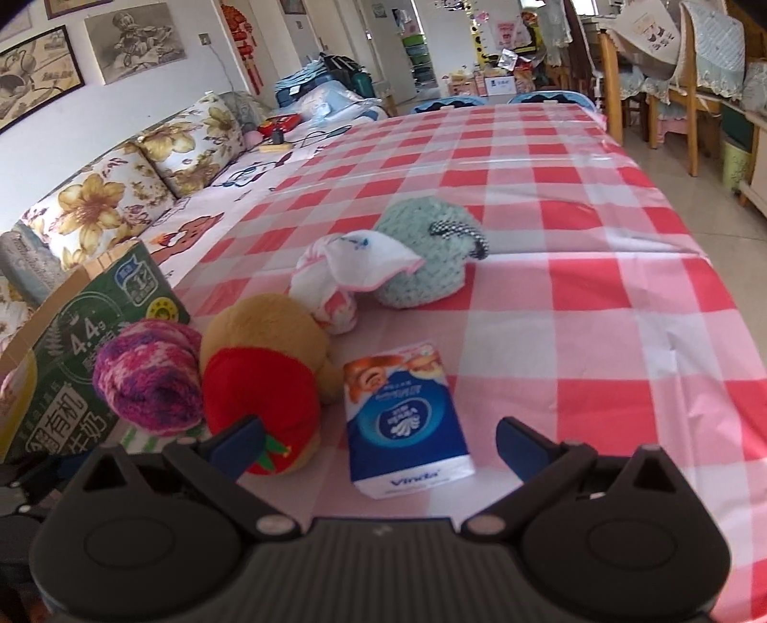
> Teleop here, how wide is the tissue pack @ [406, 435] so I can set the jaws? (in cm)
4.7cm
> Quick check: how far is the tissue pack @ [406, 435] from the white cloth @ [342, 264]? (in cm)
10.6cm
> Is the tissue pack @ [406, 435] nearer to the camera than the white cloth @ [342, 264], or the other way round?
the tissue pack
